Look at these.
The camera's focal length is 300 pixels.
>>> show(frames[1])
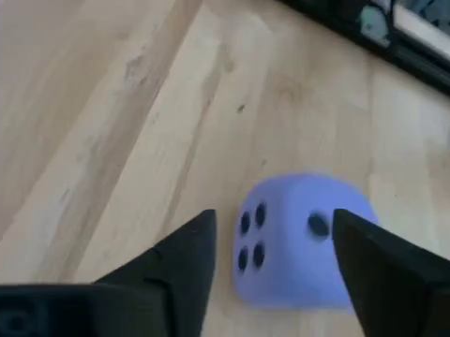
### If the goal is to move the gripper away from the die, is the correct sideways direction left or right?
left

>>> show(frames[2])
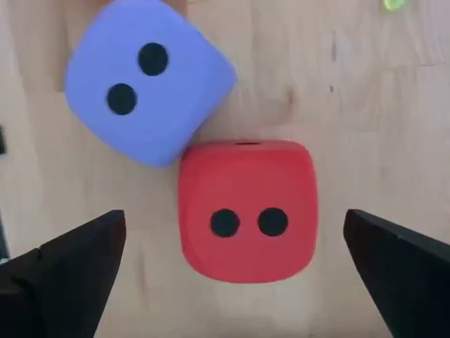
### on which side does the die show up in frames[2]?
left

